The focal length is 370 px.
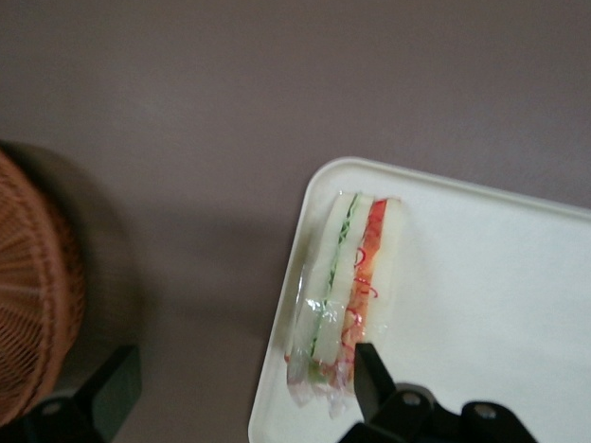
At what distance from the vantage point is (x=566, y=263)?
0.260 meters

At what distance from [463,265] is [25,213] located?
1.103ft

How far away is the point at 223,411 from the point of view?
31.9 cm

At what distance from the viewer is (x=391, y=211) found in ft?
0.890

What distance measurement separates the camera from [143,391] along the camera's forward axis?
0.332 m

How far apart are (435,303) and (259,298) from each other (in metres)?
0.139

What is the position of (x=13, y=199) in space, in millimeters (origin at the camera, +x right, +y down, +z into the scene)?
(-218, -17, 282)

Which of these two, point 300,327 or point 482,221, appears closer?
point 300,327

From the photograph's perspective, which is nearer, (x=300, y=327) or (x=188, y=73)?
(x=300, y=327)

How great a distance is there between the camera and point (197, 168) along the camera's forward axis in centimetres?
31.2

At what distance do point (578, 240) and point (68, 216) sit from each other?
0.417 metres

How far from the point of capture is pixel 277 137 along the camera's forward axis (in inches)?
11.72

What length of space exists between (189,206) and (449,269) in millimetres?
216

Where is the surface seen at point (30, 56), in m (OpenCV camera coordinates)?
(-0.243, -0.152, 0.338)

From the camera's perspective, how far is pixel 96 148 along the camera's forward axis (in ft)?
1.081

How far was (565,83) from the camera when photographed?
25.6 centimetres

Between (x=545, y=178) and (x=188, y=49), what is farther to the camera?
(x=188, y=49)

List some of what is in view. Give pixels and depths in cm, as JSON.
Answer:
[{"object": "sandwich", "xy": [343, 289], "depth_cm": 23.8}, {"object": "tray", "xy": [482, 308], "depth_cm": 27.2}, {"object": "basket", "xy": [27, 279], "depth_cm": 33.7}]
